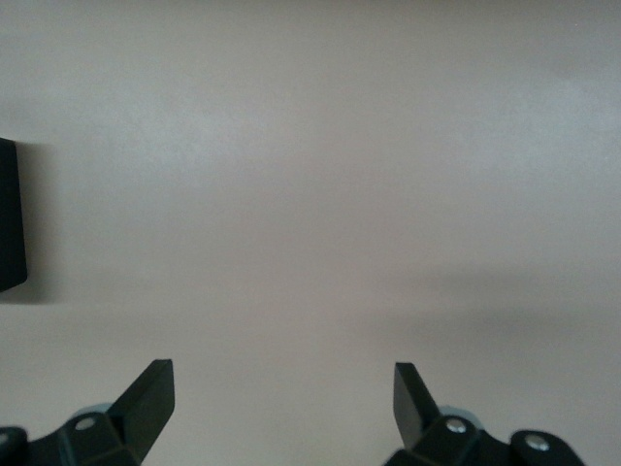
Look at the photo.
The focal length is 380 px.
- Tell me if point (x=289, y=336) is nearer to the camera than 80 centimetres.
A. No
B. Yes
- B
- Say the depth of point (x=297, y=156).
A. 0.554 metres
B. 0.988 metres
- A
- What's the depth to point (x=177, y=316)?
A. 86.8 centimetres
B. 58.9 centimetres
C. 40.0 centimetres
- B
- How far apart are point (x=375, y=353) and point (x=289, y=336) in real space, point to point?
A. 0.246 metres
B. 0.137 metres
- B
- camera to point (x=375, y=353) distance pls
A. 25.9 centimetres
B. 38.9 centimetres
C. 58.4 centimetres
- C
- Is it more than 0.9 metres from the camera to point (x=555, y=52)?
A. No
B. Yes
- A
